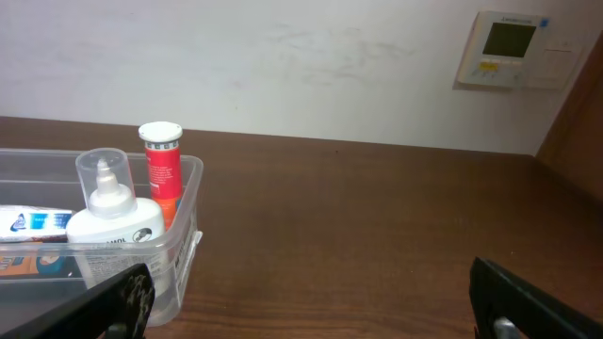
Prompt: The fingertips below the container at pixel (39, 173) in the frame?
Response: yes

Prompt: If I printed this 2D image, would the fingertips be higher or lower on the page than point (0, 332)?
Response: higher

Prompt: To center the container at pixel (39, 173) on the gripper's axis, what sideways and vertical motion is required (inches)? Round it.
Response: left 10, down 2

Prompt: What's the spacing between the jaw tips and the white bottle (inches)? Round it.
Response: 7

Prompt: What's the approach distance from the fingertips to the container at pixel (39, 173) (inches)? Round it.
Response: 8

